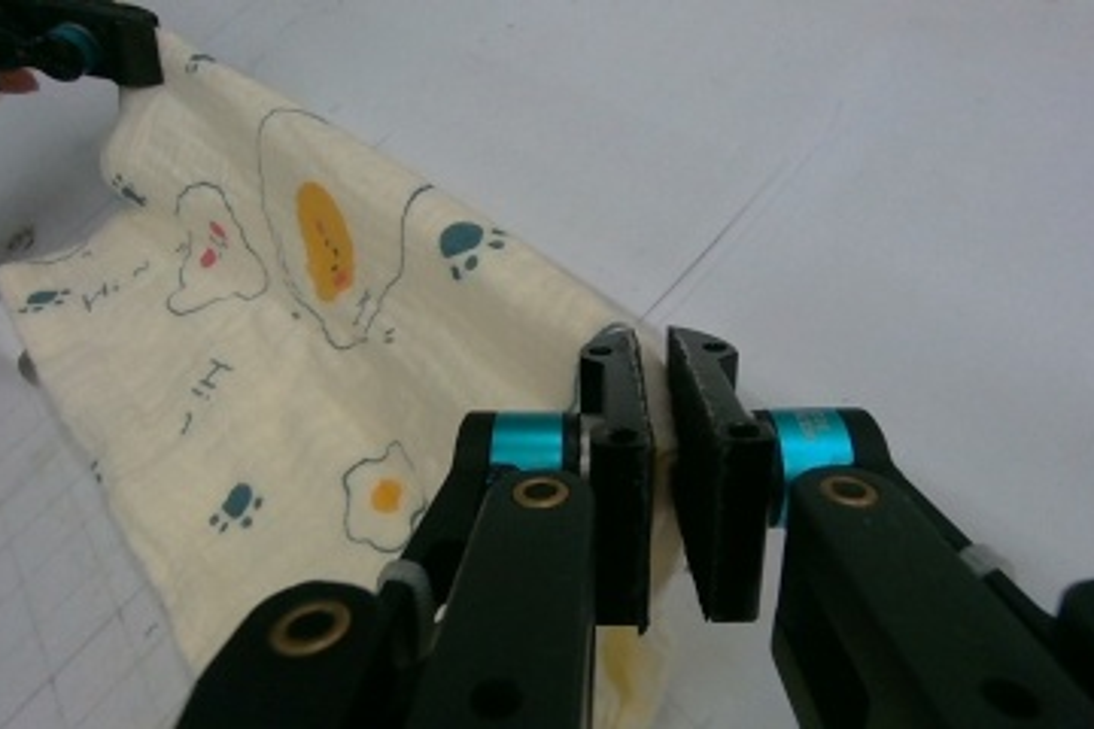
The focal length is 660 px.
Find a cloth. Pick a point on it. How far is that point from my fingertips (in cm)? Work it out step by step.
Where the fingertips would meet: at (634, 402), depth ≈ 11.2 cm
Cloth: at (271, 332), depth ≈ 21.4 cm
Ahead = object depth - fingertip depth = 21.4 - 11.2 = 10.2 cm
Right of the fingertips ≈ -11.0 cm
Down from the fingertips ≈ -1.7 cm
Distance = √(ahead² + right² + down²) = √(10.2² + (-11.0)² + (-1.7)²) = 15.1 cm
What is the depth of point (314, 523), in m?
0.174
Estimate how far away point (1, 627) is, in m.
0.196
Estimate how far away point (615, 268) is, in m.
0.188
